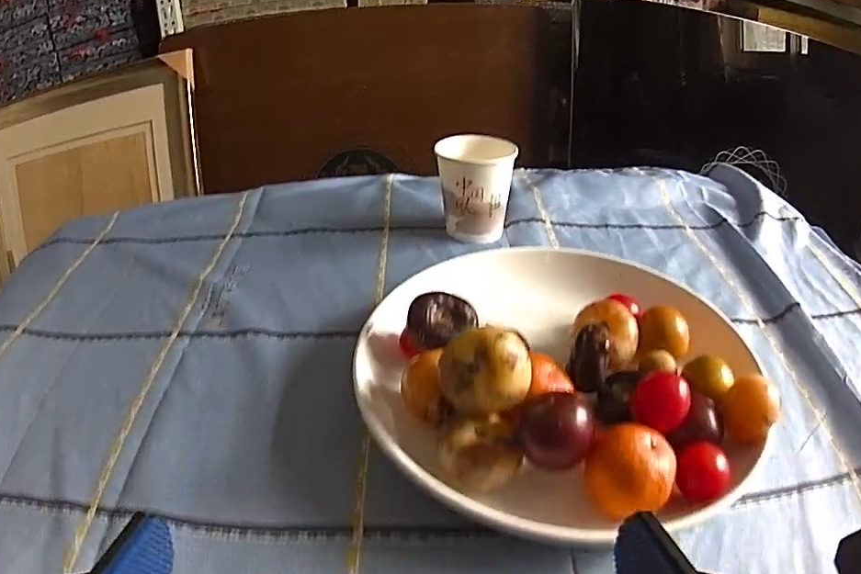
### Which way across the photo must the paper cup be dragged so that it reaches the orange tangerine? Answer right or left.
Right.

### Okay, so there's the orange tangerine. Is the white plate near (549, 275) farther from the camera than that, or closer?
Farther.

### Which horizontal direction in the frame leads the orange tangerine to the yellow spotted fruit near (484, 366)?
Left.

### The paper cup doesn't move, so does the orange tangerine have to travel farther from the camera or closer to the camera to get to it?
Farther.

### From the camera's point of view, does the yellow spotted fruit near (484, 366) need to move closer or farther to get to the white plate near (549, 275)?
Farther.

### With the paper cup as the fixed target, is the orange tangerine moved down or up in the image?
Up.

